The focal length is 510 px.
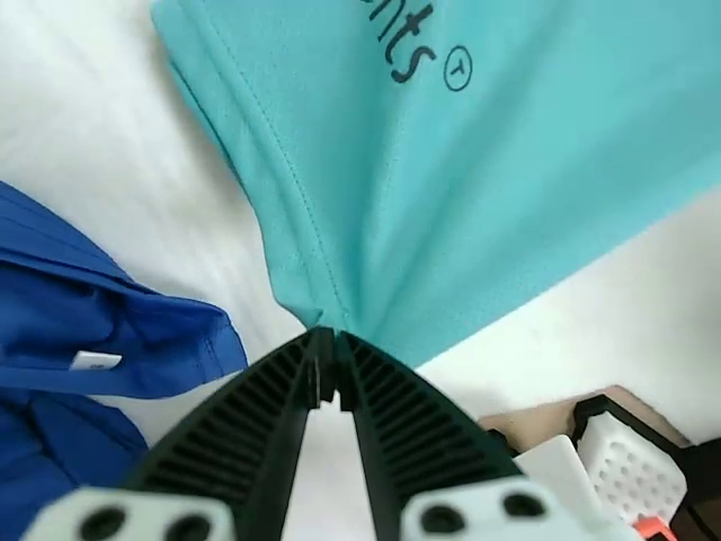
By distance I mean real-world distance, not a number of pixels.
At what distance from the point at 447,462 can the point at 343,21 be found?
0.144 meters

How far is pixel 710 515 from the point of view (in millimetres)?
256

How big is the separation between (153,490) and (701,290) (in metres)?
0.229

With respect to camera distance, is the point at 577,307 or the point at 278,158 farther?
the point at 577,307

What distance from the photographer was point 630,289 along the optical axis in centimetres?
22.0

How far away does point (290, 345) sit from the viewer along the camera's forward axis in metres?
0.122

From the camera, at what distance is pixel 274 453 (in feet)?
0.297

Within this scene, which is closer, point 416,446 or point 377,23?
point 416,446

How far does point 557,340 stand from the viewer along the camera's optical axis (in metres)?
0.230

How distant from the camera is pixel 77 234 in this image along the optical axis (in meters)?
0.201

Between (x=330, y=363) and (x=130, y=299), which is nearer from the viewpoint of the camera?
(x=330, y=363)

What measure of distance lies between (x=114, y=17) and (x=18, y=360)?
122 millimetres

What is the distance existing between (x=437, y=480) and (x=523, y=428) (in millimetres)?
187

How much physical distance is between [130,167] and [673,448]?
0.284 meters

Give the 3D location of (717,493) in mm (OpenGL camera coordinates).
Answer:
(178, -112, -252)

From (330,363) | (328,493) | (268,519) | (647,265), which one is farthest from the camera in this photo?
(328,493)

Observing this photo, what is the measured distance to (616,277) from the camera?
8.58 inches

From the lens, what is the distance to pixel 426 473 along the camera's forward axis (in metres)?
0.084

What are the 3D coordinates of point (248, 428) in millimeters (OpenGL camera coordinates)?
(-21, -30, -95)

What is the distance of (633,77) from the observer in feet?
0.622

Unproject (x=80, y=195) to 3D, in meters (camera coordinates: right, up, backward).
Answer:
(-0.110, 0.029, -0.201)

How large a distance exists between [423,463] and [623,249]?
165 millimetres

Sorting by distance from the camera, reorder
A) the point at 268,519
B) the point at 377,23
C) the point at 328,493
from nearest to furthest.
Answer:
the point at 268,519, the point at 377,23, the point at 328,493
